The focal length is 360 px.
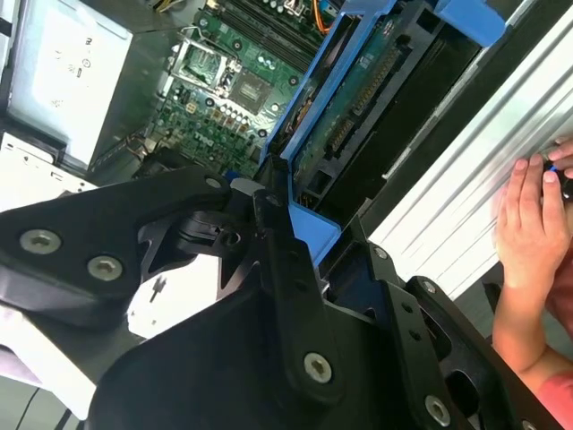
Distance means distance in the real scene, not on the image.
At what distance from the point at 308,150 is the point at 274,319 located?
82 mm

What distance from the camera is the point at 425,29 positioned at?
10.1cm

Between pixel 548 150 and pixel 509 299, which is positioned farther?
pixel 509 299

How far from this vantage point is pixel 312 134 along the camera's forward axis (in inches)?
5.54

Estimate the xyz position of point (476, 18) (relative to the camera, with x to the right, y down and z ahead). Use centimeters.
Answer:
(5.2, -5.3, 9.5)

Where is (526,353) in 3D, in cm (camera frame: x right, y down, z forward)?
(40.8, 23.6, 59.1)

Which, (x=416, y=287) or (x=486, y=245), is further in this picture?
(x=486, y=245)

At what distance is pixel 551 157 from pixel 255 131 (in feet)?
1.233

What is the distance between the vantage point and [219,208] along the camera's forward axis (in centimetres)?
10.8

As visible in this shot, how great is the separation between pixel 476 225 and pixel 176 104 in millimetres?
452

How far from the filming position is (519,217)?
0.468 m

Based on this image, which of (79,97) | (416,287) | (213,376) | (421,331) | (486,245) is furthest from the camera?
(486,245)

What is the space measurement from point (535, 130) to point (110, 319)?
21.14 inches

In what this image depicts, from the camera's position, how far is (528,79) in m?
0.420

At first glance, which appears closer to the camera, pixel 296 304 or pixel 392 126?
pixel 296 304

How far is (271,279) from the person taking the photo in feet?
0.259

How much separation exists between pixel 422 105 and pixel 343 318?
0.236ft

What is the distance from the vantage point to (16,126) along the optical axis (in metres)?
0.310

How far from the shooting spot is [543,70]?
41.4cm

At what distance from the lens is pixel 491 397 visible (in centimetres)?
8.6

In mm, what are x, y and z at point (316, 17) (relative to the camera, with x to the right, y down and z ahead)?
(31, -193, 347)

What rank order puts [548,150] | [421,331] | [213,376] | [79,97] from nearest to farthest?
[213,376]
[421,331]
[79,97]
[548,150]

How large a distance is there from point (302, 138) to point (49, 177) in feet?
0.940
